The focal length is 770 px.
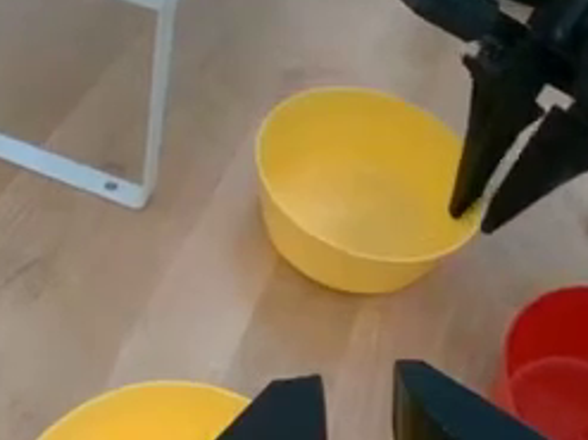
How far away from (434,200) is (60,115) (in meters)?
0.211

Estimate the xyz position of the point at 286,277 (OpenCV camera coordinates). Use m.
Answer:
(-0.004, 0.029, 0.390)

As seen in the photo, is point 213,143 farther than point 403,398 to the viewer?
Yes

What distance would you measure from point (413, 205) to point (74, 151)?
0.608ft

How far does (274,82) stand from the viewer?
1.600 ft

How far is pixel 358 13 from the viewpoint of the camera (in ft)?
1.826

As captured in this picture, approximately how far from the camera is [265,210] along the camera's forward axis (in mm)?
381

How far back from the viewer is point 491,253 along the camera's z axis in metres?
0.432

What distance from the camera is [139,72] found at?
467mm

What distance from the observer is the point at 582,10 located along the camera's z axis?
1.072 feet

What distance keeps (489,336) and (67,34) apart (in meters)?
0.307

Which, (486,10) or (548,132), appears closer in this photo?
(486,10)

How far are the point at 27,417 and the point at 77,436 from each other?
0.050 metres

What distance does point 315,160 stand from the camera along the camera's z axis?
0.429 m

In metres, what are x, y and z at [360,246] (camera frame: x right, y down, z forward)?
(0.035, 0.014, 0.406)

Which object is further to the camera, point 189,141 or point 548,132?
point 189,141

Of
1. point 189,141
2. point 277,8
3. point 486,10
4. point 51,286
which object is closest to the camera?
point 486,10

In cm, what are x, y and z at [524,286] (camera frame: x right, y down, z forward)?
(12.5, 3.7, 42.0)

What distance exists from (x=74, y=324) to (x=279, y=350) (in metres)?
0.095

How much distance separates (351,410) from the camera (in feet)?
1.140

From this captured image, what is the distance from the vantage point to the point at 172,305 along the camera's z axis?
364 mm

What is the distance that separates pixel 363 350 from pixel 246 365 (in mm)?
58

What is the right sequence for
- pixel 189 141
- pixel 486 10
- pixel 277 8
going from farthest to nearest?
pixel 277 8 → pixel 189 141 → pixel 486 10
